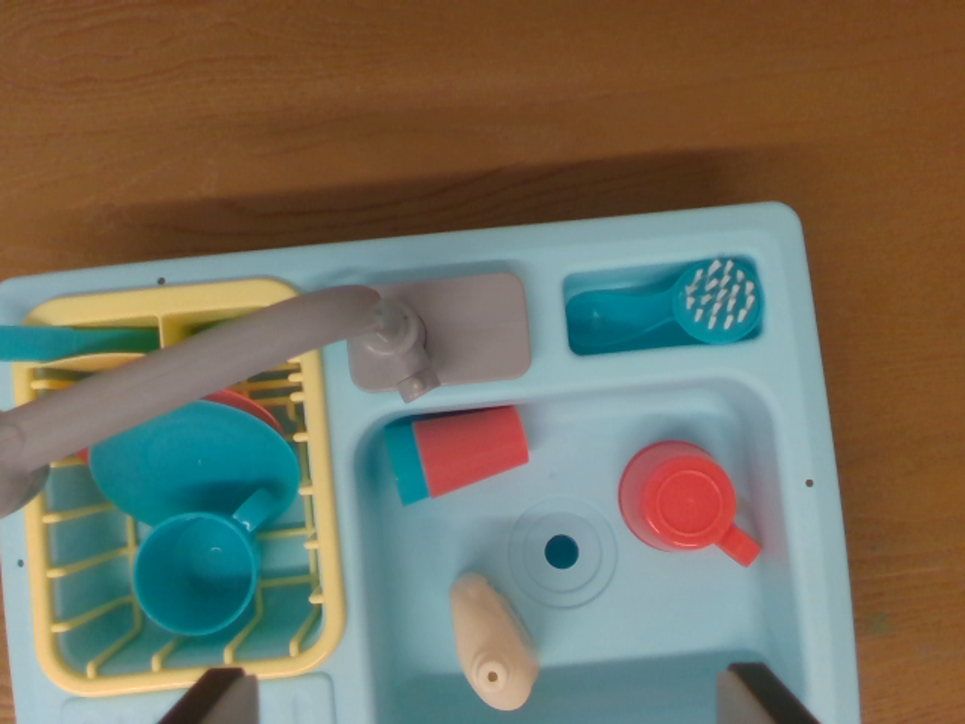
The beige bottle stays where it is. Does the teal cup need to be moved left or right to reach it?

Right.

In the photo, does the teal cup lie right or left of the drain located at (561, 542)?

Left.

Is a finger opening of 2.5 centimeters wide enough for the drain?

No.

